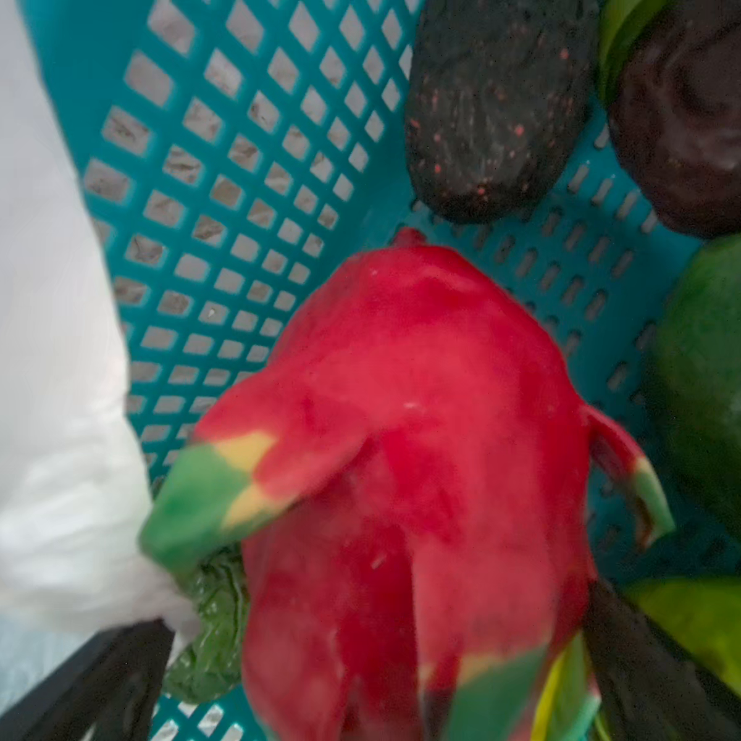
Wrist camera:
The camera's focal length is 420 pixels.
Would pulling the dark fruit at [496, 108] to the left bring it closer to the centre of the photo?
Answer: Yes.
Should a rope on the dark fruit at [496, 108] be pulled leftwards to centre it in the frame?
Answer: Yes.
